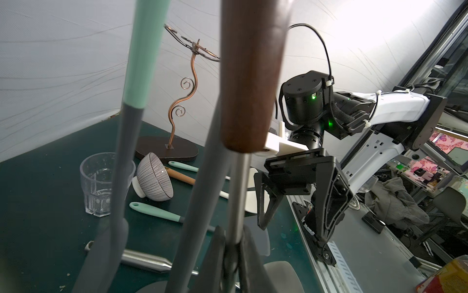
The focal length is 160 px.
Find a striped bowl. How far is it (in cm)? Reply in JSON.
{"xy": [151, 181], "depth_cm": 33.4}
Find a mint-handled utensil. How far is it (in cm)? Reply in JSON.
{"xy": [145, 209], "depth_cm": 34.7}
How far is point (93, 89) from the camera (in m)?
0.48
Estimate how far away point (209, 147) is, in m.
0.07
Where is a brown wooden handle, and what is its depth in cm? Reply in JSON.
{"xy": [173, 173], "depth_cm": 46.3}
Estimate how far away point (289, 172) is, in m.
0.26
